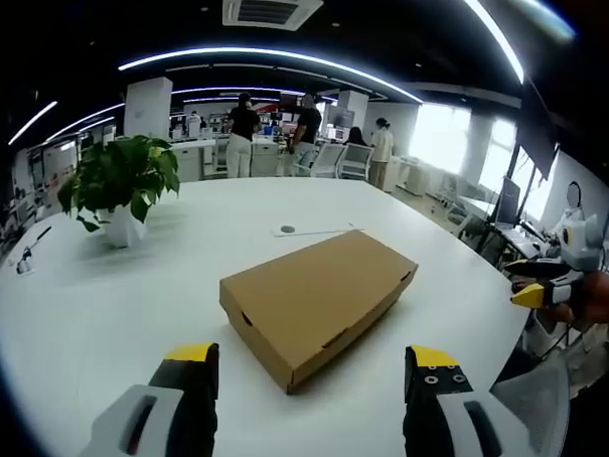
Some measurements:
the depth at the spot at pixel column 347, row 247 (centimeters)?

37.0 cm.

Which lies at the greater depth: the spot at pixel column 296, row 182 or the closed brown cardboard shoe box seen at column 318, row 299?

The spot at pixel column 296, row 182.

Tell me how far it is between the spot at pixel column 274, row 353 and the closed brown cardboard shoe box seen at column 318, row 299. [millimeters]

89 mm.

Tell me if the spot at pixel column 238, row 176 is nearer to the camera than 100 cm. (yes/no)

No.

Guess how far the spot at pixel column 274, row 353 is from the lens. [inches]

7.3 in.

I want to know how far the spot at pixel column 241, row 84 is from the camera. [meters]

4.770 m.

